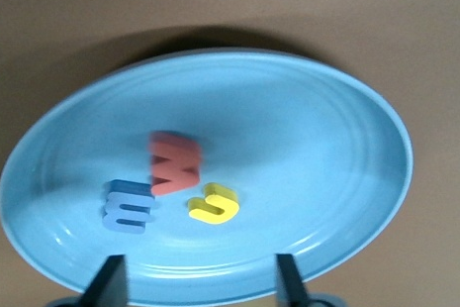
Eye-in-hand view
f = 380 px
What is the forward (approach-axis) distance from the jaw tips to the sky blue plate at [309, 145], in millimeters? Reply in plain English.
Along the gripper's pointing direction, the sky blue plate at [309, 145] lies ahead of the fingertips by 35 millimeters.

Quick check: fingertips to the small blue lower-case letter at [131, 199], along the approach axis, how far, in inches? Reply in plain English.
The axial distance from the jaws to the small blue lower-case letter at [131, 199] is 1.4 inches.

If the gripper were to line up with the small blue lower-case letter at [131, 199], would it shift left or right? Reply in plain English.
Relative to the end effector, the small blue lower-case letter at [131, 199] falls on the left.

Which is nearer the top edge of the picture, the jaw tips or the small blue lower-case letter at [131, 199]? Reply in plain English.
The small blue lower-case letter at [131, 199] is nearer the top of the picture than the jaw tips.

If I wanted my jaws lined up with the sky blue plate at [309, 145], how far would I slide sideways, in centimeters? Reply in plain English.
To line the gripper up with the sky blue plate at [309, 145], it needs to move 5.3 centimeters right.

